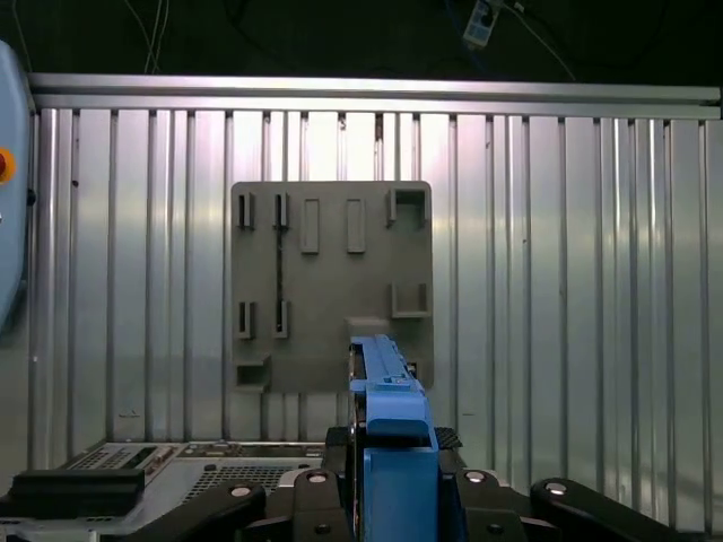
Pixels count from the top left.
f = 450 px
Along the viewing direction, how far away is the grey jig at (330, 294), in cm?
Approx. 46.2cm.
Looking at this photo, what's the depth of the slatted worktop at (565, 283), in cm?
Approx. 48.3cm.
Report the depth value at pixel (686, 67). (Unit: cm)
Approx. 136.3cm.
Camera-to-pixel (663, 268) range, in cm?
Approx. 48.6cm.
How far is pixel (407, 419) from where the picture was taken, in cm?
Approx. 12.9cm.
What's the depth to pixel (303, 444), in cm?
Approx. 45.5cm.
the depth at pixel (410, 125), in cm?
Approx. 48.0cm.
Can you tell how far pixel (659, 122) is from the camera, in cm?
Approx. 49.1cm.
